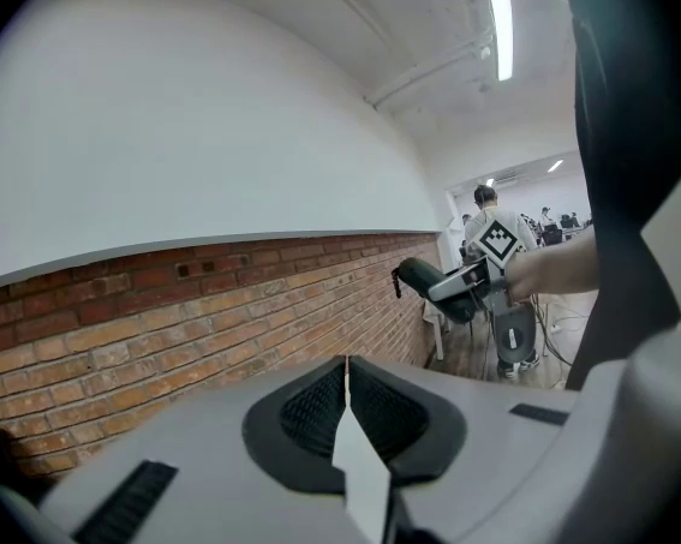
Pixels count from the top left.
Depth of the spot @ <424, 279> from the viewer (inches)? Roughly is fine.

12

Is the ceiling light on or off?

On

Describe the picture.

A wide-angle view over a gripper with black jaws shows a brick and white wall, a hand holding another device with a black-and-white square marker, and people in a bright room in the background.

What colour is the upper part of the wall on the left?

The upper part of the wall is white.

